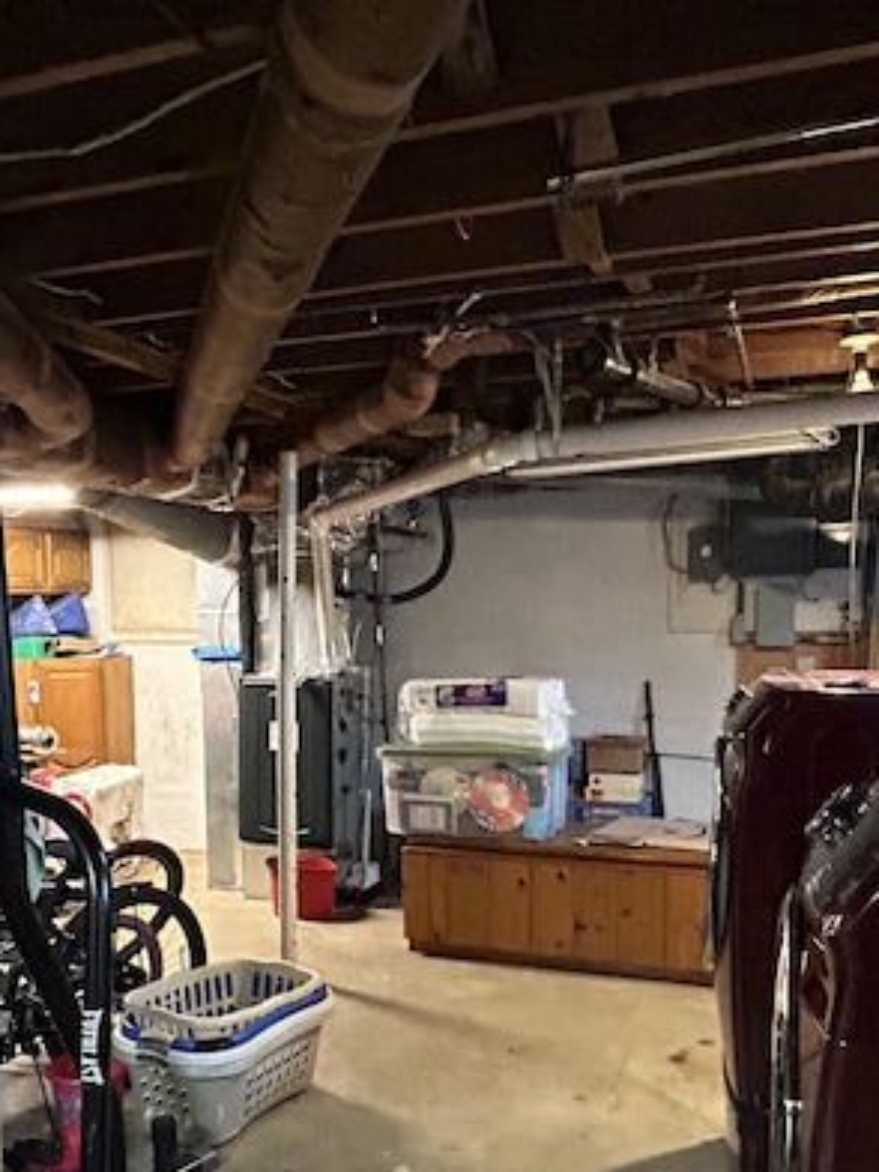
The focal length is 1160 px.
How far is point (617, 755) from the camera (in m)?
5.680
